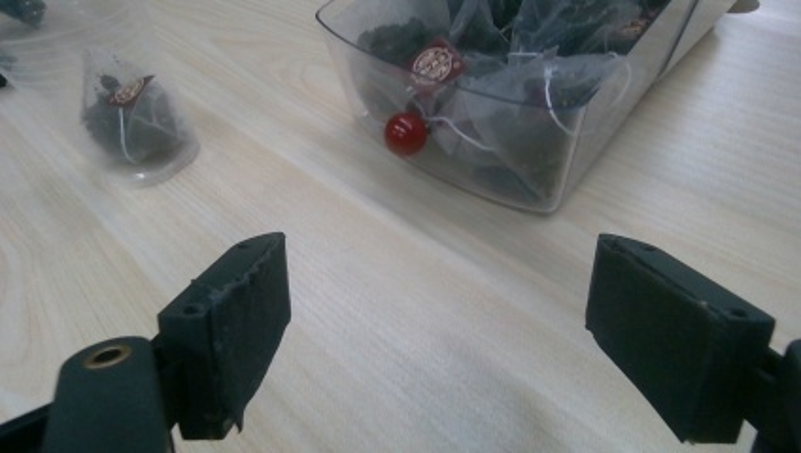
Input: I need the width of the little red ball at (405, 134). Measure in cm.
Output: 1.6 cm
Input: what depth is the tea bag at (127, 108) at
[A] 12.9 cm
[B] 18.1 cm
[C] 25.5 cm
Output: B
